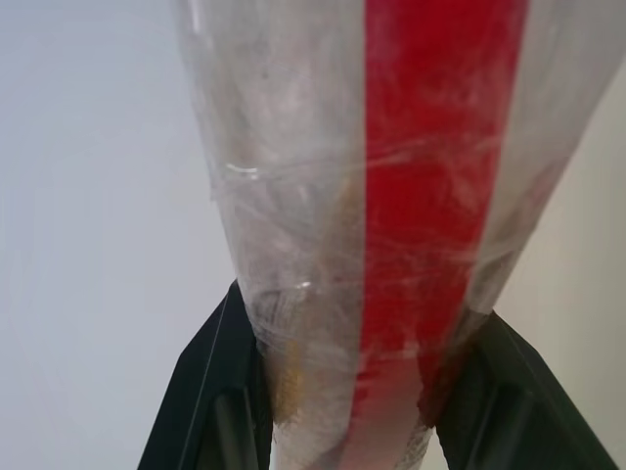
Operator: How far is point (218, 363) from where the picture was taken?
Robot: 6.4 cm
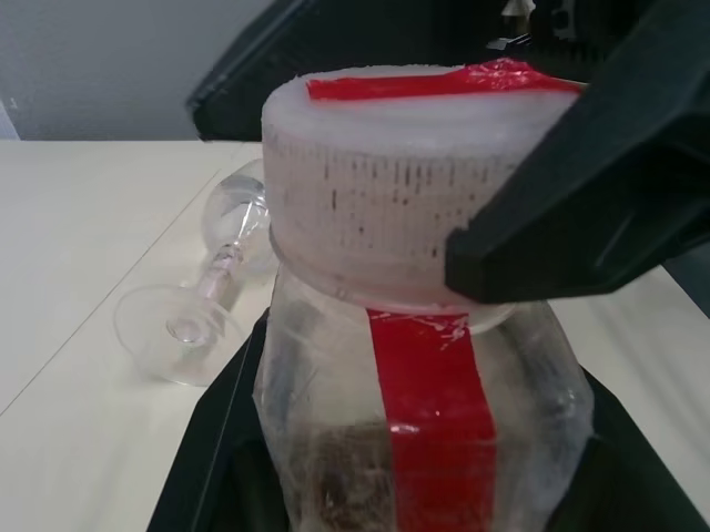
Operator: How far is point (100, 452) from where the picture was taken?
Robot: 22.6 cm
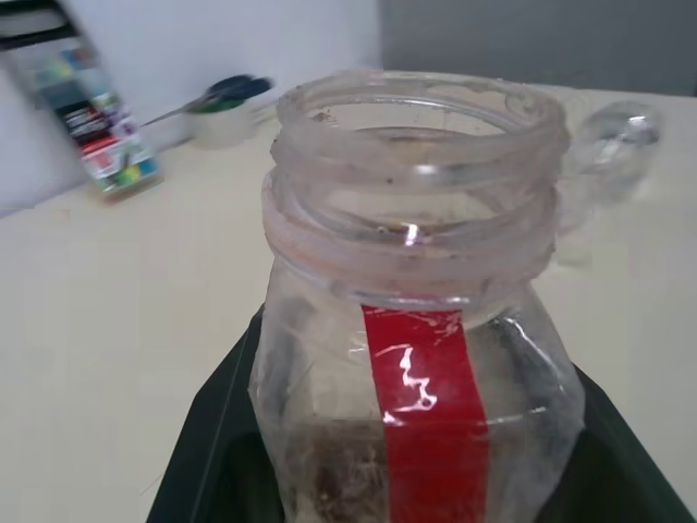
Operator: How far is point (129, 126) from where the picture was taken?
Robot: 49.7 cm
